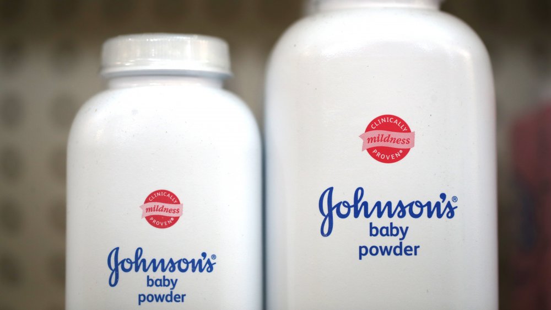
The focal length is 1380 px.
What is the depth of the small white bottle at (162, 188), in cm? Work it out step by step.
Edges: (162, 33), (162, 309)
Real size ≈ 9.4 cm
Apparent size = 309 − 33 = 276 px
Distance from the camera = focal length × real size ÷ apparent size = 1380 × 9.4 ÷ 276 = 47.0 cm
